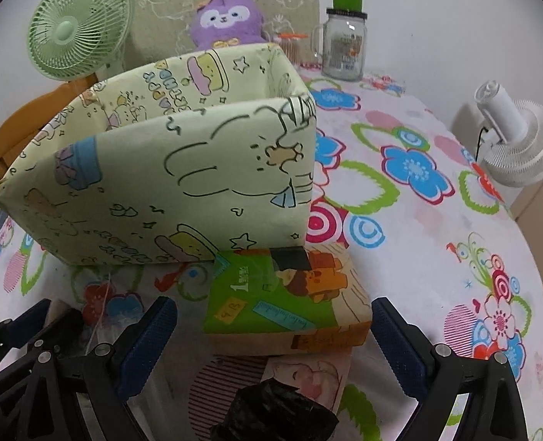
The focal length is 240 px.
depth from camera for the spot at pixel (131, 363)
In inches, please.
2.3 in
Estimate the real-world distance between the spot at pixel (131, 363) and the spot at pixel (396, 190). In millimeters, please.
208 mm
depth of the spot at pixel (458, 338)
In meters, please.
0.100 m
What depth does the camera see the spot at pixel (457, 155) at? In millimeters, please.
220 mm
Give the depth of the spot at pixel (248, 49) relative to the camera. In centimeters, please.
16.5 cm
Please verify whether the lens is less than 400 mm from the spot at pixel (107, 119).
yes
